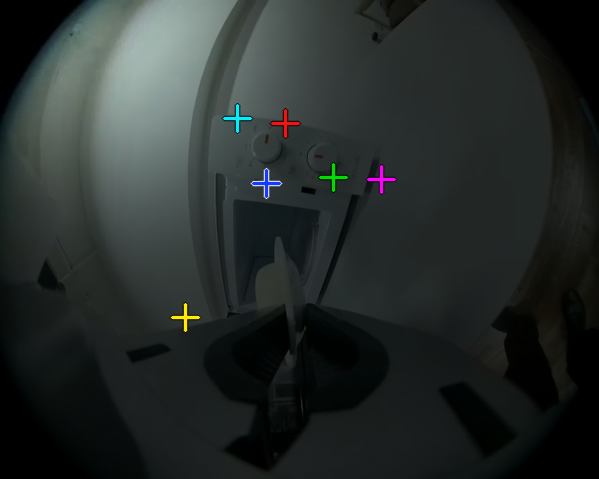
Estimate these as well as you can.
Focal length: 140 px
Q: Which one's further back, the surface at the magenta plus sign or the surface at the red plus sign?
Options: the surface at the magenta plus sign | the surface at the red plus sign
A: the surface at the magenta plus sign
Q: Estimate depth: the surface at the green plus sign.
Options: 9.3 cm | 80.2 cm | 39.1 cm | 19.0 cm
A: 19.0 cm
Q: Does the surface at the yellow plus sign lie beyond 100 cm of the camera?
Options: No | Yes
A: Yes
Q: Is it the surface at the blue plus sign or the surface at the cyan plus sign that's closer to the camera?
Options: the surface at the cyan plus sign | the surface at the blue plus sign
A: the surface at the cyan plus sign
